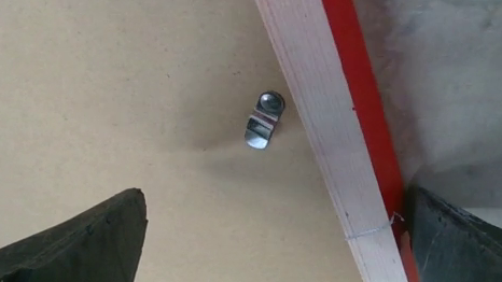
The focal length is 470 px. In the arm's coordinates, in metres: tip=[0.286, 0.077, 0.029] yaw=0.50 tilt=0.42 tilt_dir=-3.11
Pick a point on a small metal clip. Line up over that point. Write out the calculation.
Small metal clip: at (269, 106)
Spot straight below the gripper: (292, 167)
Error right in the picture ~ -0.007 m
Error up in the picture ~ 0.025 m
Picture right, in the arm's axes = (cos(yaw), sin(yaw)) = (cos(0.50), sin(0.50)) = (0.878, 0.479)
Picture up, in the arm's axes = (-sin(yaw), cos(yaw)) = (-0.479, 0.878)
Move = error right * picture right + error up * picture up = -0.007 * (0.878, 0.479) + 0.025 * (-0.479, 0.878) = (-0.018, 0.019) m
New position = tip + move = (0.286, 0.077) + (-0.018, 0.019) = (0.268, 0.096) m
Distance to move = sqrt((-0.018)**2 + 0.019**2) = 0.026 m
Lined up before the move (within 0.02 m)? 0.026 >= 0.02, so no
